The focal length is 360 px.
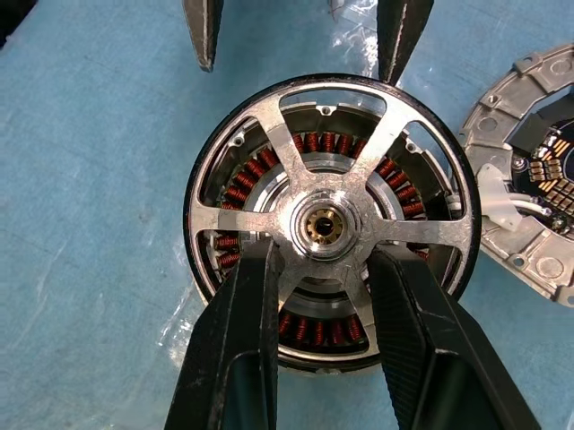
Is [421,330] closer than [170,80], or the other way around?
[421,330]

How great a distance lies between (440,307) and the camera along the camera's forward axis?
0.221ft

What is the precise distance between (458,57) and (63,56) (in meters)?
0.197

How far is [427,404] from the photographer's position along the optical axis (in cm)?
6.3

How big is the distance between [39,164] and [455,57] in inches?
8.23

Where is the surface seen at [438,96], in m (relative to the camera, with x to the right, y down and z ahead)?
(0.079, -0.059, 0.179)

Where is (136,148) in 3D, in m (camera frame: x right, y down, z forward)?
(-0.067, -0.030, 0.162)

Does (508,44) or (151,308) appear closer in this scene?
(151,308)

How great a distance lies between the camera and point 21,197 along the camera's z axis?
15.4 cm

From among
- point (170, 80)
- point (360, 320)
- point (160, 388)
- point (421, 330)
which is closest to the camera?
point (421, 330)

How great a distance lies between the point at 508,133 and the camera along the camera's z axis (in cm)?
12.7

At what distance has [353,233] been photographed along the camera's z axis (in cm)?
9.6

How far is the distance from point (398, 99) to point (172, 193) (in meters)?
0.105

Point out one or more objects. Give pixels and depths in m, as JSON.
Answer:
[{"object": "spoked rotor", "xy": [332, 225], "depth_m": 0.097}]

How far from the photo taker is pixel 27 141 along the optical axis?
0.522 ft

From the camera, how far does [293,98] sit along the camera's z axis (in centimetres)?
10.8

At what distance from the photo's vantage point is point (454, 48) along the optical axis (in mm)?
185

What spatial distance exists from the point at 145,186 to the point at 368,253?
0.108 metres
